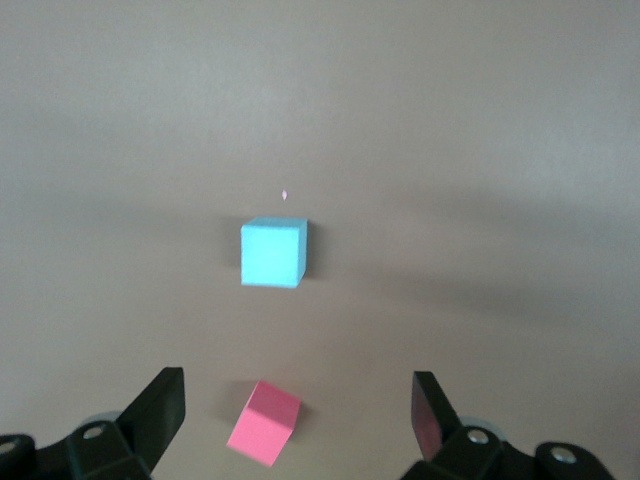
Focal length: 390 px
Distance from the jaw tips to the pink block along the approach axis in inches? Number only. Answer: 10.9
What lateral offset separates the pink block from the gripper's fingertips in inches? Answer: 2.5 to the left
